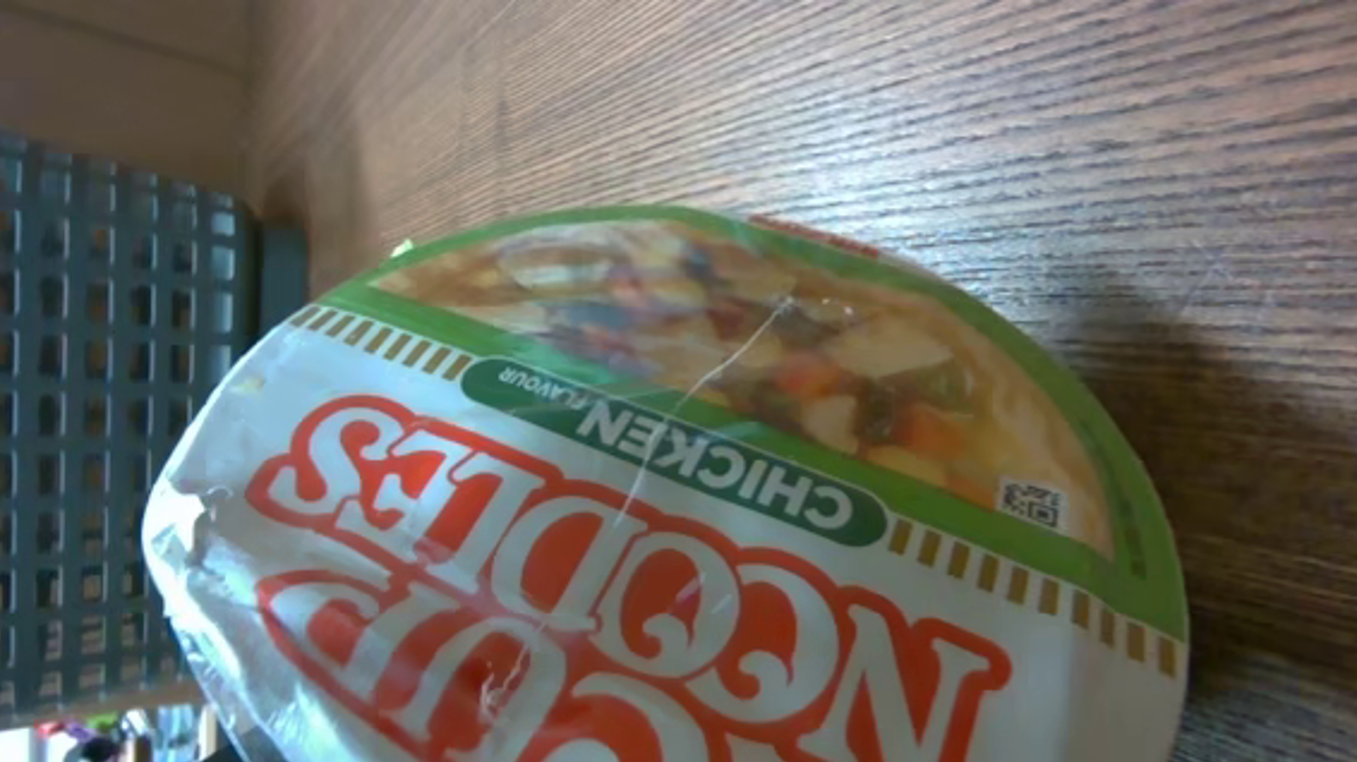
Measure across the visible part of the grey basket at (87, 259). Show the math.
Real span ~ 34.4 cm
Opposite edges: (88, 159), (88, 700)
Apparent span = 700 - 159 = 541 px
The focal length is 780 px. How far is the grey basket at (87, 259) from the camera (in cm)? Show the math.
Depth = focal length * real span / apparent span = 780 * 34.4 / 541 = 49.6 cm
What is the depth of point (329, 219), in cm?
49.9
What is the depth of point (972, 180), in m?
0.136
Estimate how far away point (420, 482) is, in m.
0.075
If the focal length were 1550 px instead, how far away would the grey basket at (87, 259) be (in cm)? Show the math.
Depth = focal length * real span / apparent span = 1550 * 34.4 / 541 = 98.6 cm
